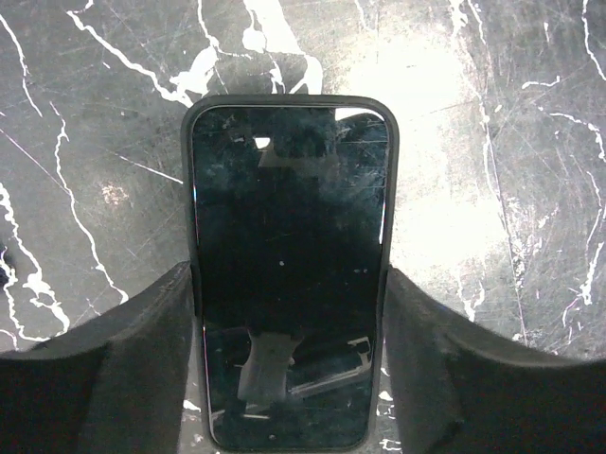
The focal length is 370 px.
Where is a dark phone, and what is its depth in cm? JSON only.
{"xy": [291, 183], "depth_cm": 12.9}
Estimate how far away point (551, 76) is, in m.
0.129
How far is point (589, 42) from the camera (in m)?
0.126
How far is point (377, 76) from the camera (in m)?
0.130
